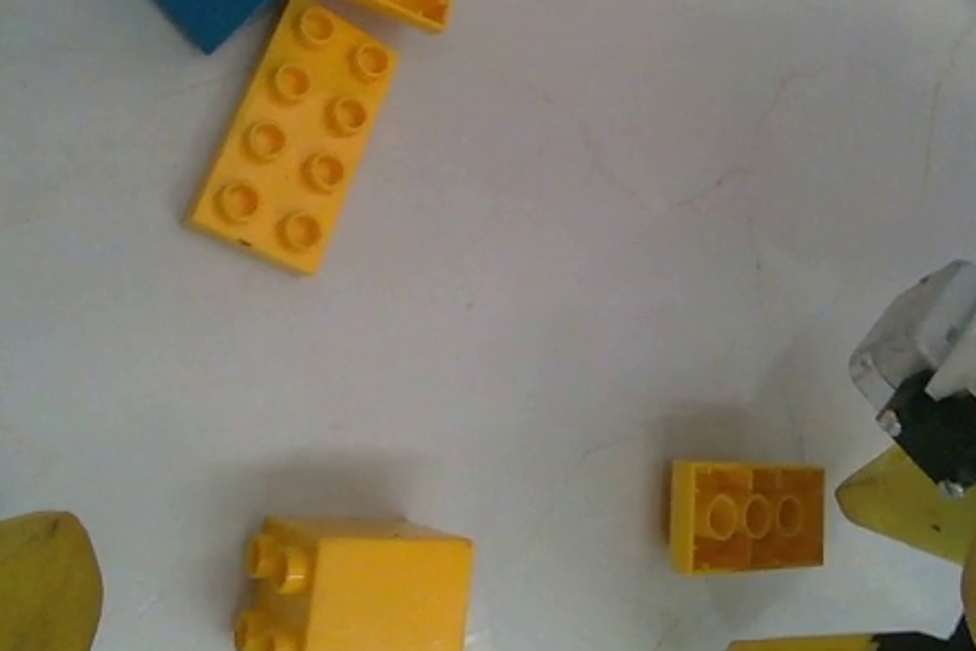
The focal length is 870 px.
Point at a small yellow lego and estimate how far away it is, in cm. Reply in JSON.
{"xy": [742, 519], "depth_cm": 26.5}
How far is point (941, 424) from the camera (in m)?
0.198
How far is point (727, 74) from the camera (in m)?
0.320
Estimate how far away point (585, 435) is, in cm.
26.0
